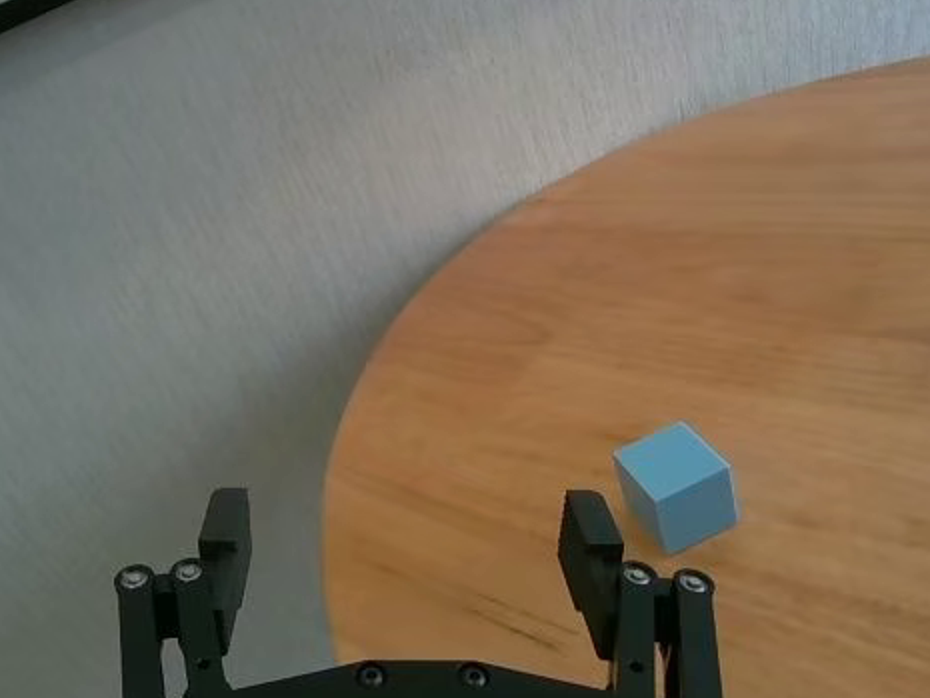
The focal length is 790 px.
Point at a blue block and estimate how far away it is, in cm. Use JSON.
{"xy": [675, 481], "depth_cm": 27.9}
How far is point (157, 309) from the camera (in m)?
0.51
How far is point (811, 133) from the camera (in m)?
0.50
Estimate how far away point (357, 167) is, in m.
0.52
